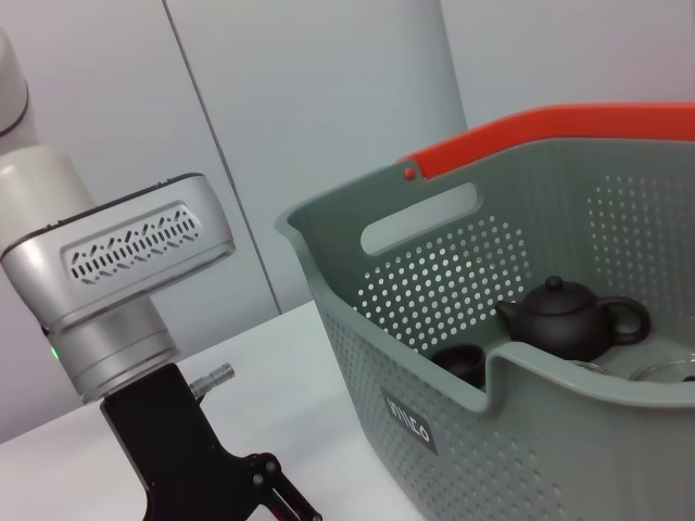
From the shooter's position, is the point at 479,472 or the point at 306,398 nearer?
the point at 479,472

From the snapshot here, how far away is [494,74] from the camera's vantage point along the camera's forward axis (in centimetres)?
74.2

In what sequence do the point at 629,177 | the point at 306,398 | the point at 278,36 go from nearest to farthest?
the point at 629,177
the point at 306,398
the point at 278,36

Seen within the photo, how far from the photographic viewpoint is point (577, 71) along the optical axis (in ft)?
2.060

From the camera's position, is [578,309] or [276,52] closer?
[578,309]

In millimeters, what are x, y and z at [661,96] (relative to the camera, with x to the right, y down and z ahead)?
(254, -139, 549)

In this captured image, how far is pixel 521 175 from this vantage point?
0.549 m

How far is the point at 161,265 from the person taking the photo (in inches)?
13.34

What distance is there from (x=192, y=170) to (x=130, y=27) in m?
0.157

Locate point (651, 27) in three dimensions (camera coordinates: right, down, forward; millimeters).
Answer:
(238, -190, 532)

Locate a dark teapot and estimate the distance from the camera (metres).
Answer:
[570,319], 0.513 metres

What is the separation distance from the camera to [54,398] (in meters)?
0.745

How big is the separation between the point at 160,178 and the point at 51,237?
0.417m

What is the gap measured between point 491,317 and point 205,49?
41.6cm

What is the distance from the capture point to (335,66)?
2.532 ft

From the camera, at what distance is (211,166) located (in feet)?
2.445

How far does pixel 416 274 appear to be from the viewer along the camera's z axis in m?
0.539

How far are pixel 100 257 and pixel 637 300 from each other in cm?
40.4
